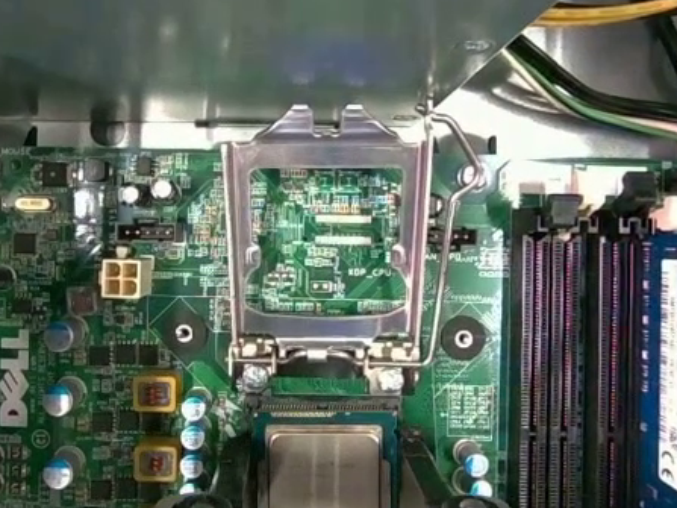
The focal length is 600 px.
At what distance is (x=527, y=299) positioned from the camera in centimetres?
16.5

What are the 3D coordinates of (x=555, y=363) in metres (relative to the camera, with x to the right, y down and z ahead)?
(0.057, 0.029, 0.164)

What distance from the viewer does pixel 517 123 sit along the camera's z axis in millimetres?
173

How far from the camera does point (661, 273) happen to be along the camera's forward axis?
153 mm

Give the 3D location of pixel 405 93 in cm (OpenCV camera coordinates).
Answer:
(1.4, -3.5, 13.0)

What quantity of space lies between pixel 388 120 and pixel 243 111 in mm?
39

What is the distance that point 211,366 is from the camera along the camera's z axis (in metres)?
0.161

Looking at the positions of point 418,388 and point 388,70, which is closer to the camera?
point 388,70

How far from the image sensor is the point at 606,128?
17.3 cm

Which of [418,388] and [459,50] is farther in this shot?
[418,388]

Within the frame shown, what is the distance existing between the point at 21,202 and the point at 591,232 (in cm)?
15.1

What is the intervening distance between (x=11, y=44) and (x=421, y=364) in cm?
12.0

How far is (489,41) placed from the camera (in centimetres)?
9.4

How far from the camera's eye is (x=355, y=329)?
0.516 feet

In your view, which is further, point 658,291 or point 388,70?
point 658,291

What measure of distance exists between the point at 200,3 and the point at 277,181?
8.4 centimetres

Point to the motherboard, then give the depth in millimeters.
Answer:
[35,307], 157 millimeters

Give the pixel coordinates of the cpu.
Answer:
(326,487)

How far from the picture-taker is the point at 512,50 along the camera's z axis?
0.153m
